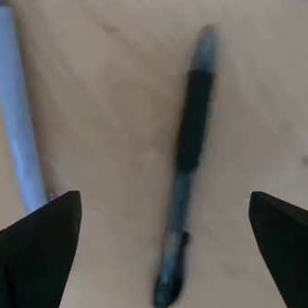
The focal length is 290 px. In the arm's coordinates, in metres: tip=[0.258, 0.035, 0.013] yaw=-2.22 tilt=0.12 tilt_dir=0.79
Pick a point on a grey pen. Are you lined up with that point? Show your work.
Grey pen: pixel (12, 120)
Spot straight below the gripper: (164, 178)
Gap right in the picture ≈ -0.062 m
Gap up in the picture ≈ 0.027 m
Picture right, in the arm's axes = (cos(yaw), sin(yaw)) = (cos(-2.22), sin(-2.22)) = (-0.605, -0.797)
Picture up, in the arm's axes = (-sin(yaw), cos(yaw)) = (0.797, -0.605)
Move = gap right * picture right + gap up * picture up = -0.062 * (-0.605, -0.797) + 0.027 * (0.797, -0.605) = (0.059, 0.033) m
Goal = tip + move = (0.258, 0.035) + (0.059, 0.033) = (0.317, 0.068) m
Length of the move = sqrt(0.059^2 + 0.033^2) = 0.068 m
Lined up (within 0.02 m)? 0.068 >= 0.02, so no
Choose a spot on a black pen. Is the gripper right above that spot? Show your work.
Black pen: pixel (184, 184)
Spot straight below the gripper: (164, 178)
Gap right in the picture ≈ 0.008 m
Gap up in the picture ≈ -0.001 m
Picture right, in the arm's axes = (cos(yaw), sin(yaw)) = (cos(-2.22), sin(-2.22)) = (-0.605, -0.797)
Picture up, in the arm's axes = (-sin(yaw), cos(yaw)) = (0.797, -0.605)
Move = gap right * picture right + gap up * picture up = 0.008 * (-0.605, -0.797) + (-0.001) * (0.797, -0.605) = (-0.006, -0.006) m
Goal = tip + move = (0.258, 0.035) + (-0.006, -0.006) = (0.252, 0.029) m
Length of the move = sqrt((-0.006)^2 + (-0.006)^2) = 0.008 m
Lined up (within 0.02 m)? 0.008 < 0.02, so yes
